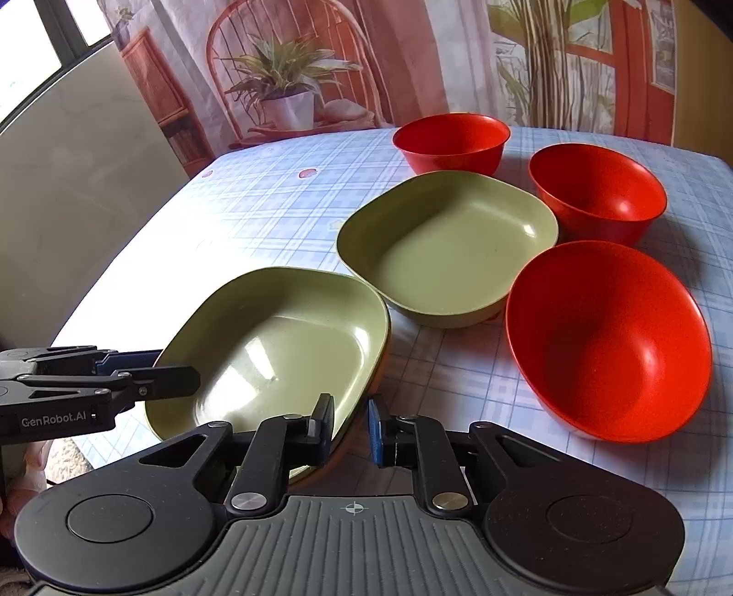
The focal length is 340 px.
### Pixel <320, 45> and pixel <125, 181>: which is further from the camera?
pixel <125, 181>

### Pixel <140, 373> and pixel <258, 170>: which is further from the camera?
pixel <258, 170>

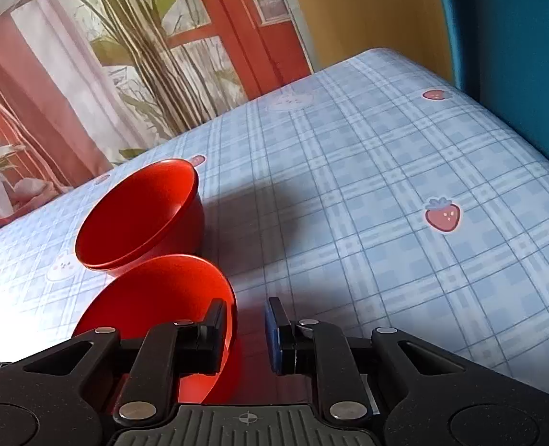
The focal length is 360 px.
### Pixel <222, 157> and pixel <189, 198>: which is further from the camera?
pixel <222, 157>

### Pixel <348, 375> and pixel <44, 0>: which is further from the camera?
pixel <44, 0>

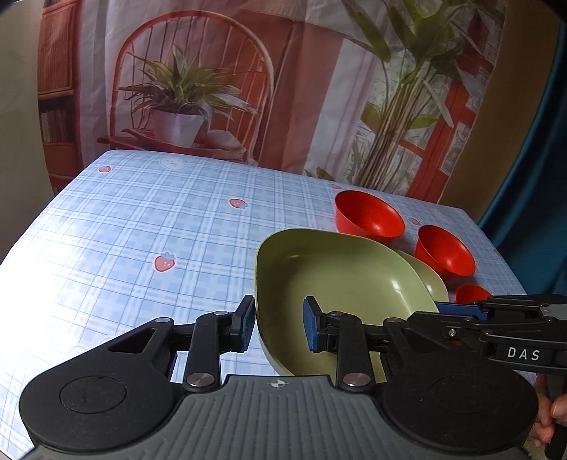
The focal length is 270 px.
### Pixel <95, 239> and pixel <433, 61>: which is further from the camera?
pixel <433, 61>

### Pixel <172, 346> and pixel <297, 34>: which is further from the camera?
pixel <297, 34>

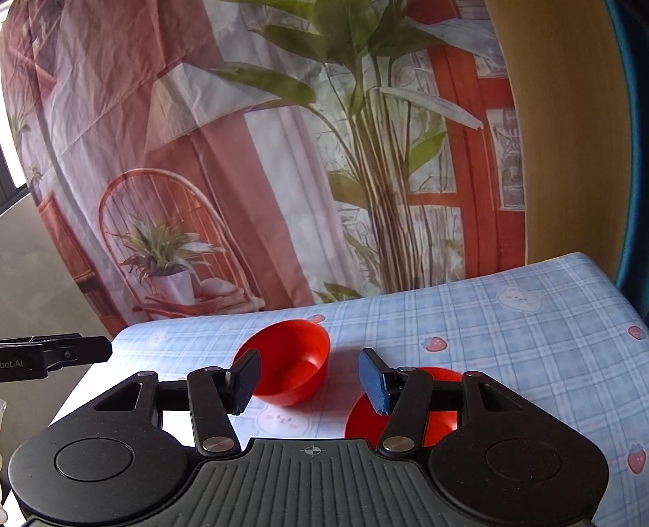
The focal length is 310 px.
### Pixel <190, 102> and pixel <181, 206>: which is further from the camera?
pixel <181, 206>

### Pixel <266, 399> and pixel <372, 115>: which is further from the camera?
pixel <372, 115>

